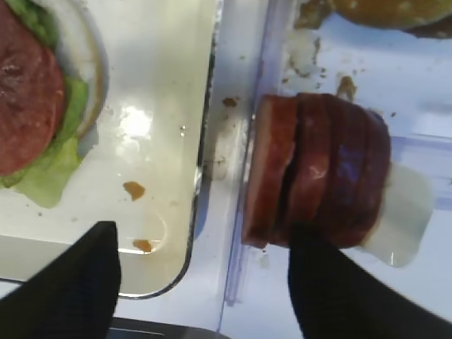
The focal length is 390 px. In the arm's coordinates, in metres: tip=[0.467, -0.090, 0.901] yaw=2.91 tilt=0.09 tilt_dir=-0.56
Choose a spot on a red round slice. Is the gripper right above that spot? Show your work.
Red round slice: pixel (5, 79)
Going straight down, the gripper lands at: (217, 152)
Offset right in the image ≈ -0.086 m
Offset up in the image ≈ 0.041 m
Image right, in the arm's axes = (cos(yaw), sin(yaw)) = (cos(2.91), sin(2.91)) = (-0.973, 0.230)
Image up, in the arm's axes = (-sin(yaw), cos(yaw)) = (-0.230, -0.973)
Move = offset right × image right + offset up × image up = -0.086 × (-0.973, 0.230) + 0.041 × (-0.230, -0.973) = (0.074, -0.060) m
Goal = tip + move = (0.467, -0.090) + (0.074, -0.060) = (0.541, -0.150) m
Distance to move = √(0.074² + (-0.060)²) = 0.095 m
Lined up (within 0.02 m)? 0.095 ≥ 0.02, so no
